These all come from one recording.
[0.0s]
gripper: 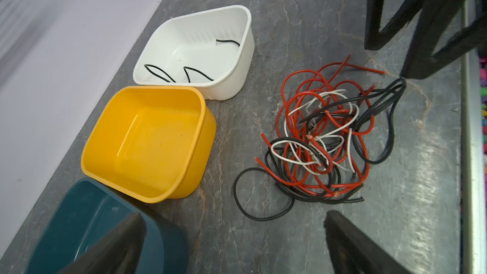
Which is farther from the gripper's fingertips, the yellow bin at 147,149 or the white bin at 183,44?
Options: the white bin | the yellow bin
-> the white bin
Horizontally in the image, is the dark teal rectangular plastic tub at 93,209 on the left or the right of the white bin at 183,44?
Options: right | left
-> left
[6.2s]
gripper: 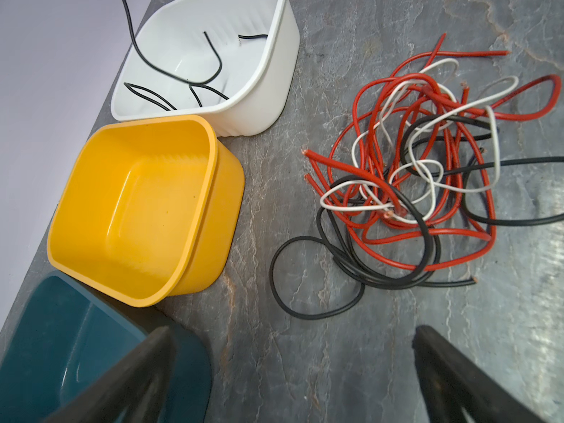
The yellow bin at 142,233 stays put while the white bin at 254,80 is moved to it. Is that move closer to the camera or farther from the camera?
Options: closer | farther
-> farther
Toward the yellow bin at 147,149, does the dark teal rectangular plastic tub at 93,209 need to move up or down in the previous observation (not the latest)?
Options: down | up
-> up
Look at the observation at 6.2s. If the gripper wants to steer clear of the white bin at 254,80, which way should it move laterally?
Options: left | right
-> right
